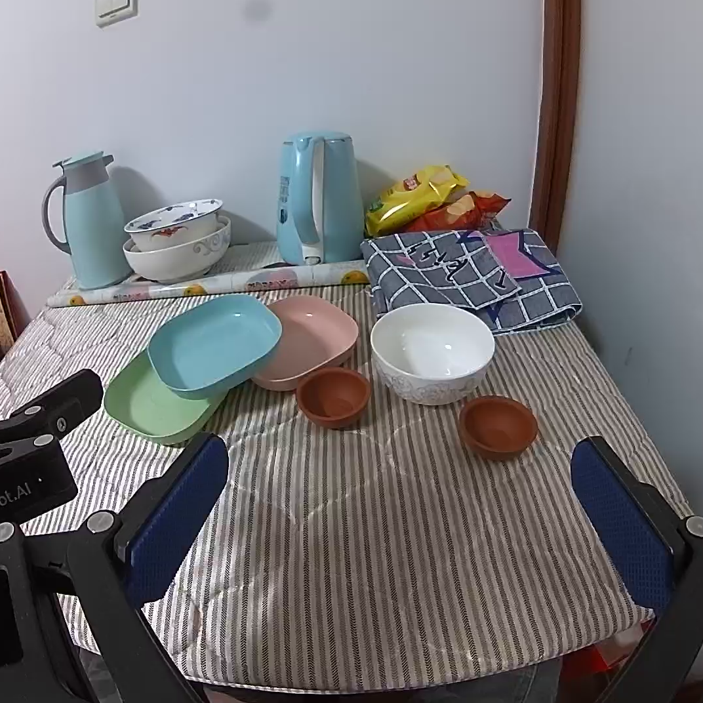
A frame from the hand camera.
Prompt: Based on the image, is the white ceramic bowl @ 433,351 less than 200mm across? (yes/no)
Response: yes

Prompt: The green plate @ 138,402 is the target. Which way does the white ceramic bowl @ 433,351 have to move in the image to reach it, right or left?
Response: left

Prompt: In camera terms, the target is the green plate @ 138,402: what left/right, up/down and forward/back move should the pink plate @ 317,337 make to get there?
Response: left 193mm, down 71mm, back 109mm

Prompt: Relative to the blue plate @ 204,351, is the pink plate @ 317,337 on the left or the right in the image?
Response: right

